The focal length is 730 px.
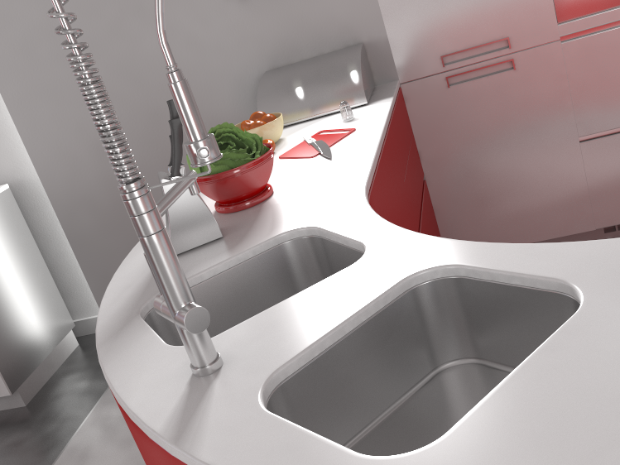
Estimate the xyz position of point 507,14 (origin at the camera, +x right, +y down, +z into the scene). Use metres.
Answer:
(0.72, -0.79, 2.68)

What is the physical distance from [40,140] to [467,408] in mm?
2597

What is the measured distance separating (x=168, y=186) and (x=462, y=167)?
160 centimetres

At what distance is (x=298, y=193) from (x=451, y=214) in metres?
1.32

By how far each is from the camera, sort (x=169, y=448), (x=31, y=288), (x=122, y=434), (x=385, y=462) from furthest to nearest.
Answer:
(x=31, y=288), (x=122, y=434), (x=169, y=448), (x=385, y=462)

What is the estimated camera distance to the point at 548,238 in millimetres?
2980

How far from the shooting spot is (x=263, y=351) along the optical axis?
3.66ft

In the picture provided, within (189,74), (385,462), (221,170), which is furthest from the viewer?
(189,74)

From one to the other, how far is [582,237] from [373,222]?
181 cm

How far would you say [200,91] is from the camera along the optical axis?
9.81ft

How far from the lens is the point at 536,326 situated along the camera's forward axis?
1.11 meters

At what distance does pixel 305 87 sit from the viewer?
8.69 feet

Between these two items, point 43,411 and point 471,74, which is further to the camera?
point 43,411

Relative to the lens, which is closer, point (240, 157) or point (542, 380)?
point (542, 380)

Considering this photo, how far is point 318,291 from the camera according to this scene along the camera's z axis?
4.12ft

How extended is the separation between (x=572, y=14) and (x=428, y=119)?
631 millimetres

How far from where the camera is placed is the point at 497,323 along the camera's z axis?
1.17 meters

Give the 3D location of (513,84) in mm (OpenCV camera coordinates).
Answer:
(766, -555, 2769)

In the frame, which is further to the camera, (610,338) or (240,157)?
(240,157)

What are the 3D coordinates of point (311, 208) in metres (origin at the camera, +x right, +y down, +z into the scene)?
(0.00, -0.06, 1.69)

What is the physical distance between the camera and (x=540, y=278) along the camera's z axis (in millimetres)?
1067

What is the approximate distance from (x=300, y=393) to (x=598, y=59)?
83.2 inches

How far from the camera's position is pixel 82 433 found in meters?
2.87
